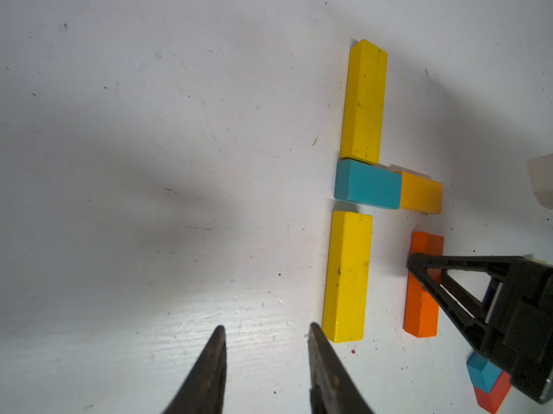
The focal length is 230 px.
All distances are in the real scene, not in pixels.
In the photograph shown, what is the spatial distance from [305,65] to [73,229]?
0.590 ft

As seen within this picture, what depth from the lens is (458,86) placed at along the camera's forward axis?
0.276 meters

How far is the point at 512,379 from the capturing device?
14.1 centimetres

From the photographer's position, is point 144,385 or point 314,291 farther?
point 314,291

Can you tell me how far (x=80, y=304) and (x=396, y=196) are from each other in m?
0.227

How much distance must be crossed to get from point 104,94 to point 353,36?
0.640ft

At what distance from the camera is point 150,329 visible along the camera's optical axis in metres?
0.130

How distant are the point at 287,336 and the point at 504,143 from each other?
1.231 ft

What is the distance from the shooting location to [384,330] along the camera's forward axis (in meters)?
0.216

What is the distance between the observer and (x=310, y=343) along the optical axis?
88mm

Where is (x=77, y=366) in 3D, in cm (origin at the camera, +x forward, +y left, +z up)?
(11.4, 10.2, -7.6)

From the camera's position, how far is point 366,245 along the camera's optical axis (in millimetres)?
186

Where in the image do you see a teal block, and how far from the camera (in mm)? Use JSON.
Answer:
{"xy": [365, 185], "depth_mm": 186}

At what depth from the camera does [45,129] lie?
0.352ft

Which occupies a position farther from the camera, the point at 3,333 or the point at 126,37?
the point at 126,37

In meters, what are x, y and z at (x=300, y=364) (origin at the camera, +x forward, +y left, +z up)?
(0.176, -0.017, -0.110)

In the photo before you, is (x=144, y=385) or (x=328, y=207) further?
(x=328, y=207)

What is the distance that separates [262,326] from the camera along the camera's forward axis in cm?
16.2

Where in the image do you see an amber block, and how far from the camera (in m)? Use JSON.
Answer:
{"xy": [421, 195], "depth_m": 0.219}
